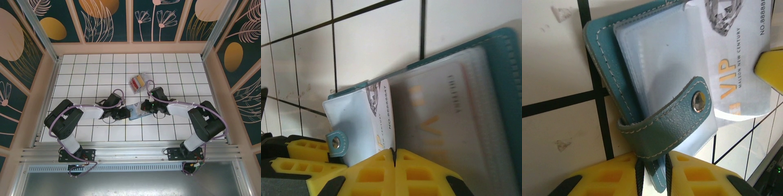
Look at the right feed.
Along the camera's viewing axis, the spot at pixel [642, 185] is 9.0 centimeters out.
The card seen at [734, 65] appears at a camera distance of 10.4 centimeters.
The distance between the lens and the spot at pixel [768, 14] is 9.5 centimeters.
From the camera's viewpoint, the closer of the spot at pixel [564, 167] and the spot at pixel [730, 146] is the spot at pixel [564, 167].
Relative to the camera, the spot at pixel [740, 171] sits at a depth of 22.7 centimeters.
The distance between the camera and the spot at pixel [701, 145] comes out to 11.1 centimeters.
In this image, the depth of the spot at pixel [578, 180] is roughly 6.0 centimeters.
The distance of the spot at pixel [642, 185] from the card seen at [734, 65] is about 9.3 centimeters.
